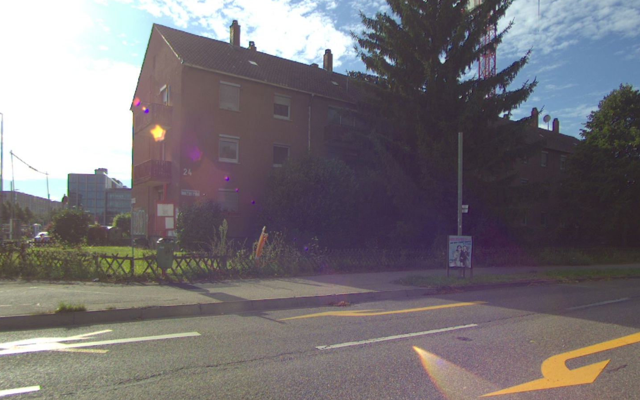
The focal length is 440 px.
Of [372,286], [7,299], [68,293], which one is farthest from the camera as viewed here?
[372,286]

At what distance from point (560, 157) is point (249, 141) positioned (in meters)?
36.1

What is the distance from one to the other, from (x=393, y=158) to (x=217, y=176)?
9112 millimetres

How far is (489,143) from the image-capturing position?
2037 centimetres

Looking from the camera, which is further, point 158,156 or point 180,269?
point 158,156

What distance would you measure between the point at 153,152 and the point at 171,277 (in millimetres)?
16076

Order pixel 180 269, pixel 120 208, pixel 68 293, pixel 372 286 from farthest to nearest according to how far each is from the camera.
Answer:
pixel 120 208, pixel 180 269, pixel 372 286, pixel 68 293

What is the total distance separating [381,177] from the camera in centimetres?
1973

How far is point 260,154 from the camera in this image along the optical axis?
81.0 feet

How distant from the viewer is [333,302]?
27.8ft

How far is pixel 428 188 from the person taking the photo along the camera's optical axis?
19.6 metres

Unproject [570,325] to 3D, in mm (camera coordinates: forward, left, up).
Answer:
(6962, -3803, -1846)

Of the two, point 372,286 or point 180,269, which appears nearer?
point 372,286

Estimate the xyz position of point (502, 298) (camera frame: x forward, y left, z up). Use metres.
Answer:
(9.28, -3.73, -1.96)

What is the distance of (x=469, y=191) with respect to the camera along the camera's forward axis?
19968 millimetres

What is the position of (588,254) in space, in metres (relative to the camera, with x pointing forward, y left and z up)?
(20.88, -12.09, -2.42)

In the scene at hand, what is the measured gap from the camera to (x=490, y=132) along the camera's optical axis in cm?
2272

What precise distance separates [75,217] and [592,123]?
3972cm

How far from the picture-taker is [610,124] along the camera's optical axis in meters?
36.4

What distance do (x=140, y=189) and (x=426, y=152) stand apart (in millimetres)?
17318

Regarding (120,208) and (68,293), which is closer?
(68,293)

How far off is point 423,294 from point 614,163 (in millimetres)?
35339

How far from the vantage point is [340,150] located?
28.4 meters
